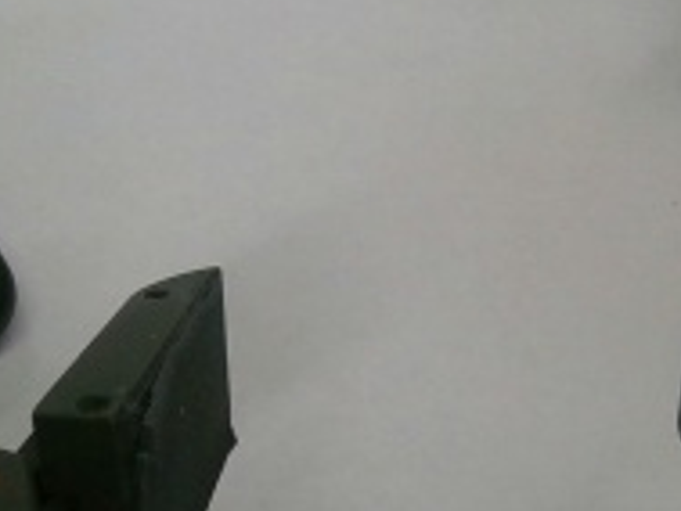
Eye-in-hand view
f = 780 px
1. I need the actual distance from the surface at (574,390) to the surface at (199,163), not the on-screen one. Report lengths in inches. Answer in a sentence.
Measured point to point, the surface at (574,390) and the surface at (199,163) are 4.4 in apart.
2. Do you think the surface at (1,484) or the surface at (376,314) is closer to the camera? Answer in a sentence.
Between the surface at (1,484) and the surface at (376,314), the one that comes first in depth is the surface at (1,484).
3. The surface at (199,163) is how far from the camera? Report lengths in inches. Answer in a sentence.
The distance between the lens and the surface at (199,163) is 7.6 in.
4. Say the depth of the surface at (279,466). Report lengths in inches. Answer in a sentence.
In camera coordinates, the surface at (279,466) has a depth of 6.4 in.
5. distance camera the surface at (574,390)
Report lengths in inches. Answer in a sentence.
The photo places the surface at (574,390) at a depth of 8.0 in.
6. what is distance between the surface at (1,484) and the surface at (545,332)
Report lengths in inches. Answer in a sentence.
The distance from the surface at (1,484) to the surface at (545,332) is 6.4 in.
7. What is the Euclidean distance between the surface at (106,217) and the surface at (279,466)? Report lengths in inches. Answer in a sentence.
Going straight from the surface at (106,217) to the surface at (279,466) covers 2.6 in.
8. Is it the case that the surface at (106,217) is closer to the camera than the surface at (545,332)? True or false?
True.
